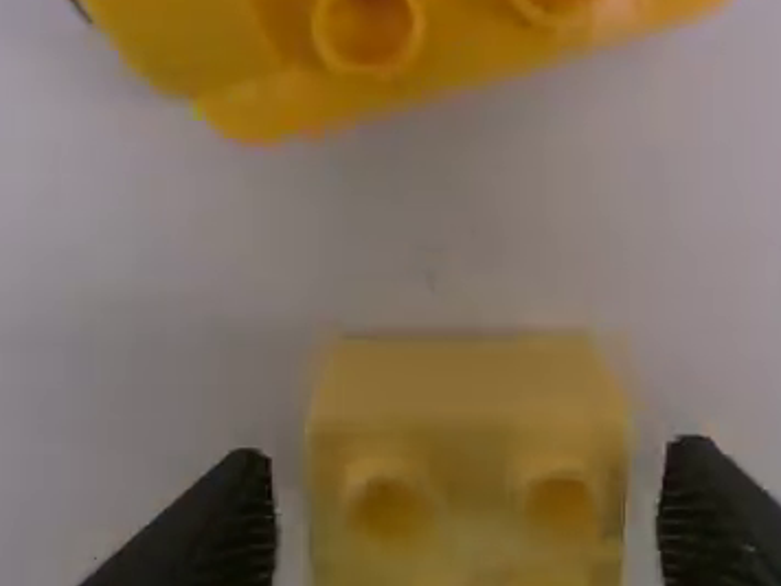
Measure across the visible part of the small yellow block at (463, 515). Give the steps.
Real size ≈ 3.2 cm
Edge pixels: (308, 515), (626, 515)
Size in pixels = 626 - 308 = 318 px
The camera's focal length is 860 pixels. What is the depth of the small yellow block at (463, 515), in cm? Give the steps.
Depth = focal length · real size / size in pixels = 860 · 3.2 / 318 = 8.7 cm
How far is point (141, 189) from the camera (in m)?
0.097
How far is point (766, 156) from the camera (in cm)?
10.3
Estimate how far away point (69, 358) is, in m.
0.101
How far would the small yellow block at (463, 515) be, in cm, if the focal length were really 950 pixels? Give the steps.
Depth = focal length · real size / size in pixels = 950 · 3.2 / 318 = 9.6 cm
